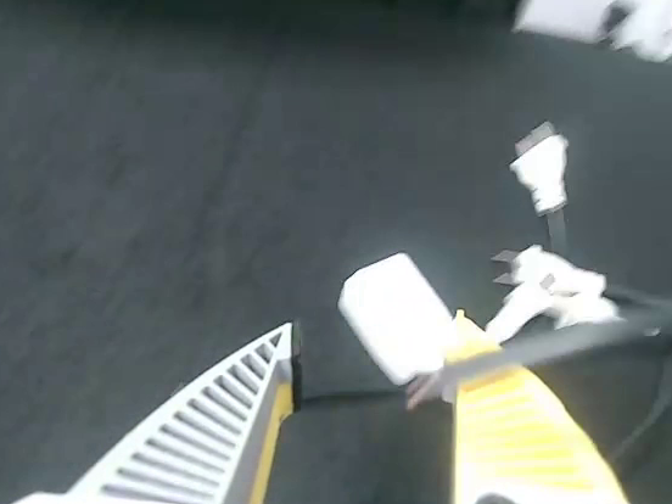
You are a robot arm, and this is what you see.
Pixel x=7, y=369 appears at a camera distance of 0.217 m.
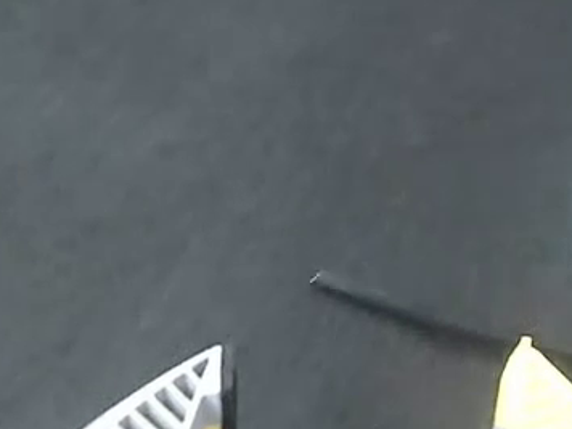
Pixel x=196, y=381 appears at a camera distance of 0.114 m.
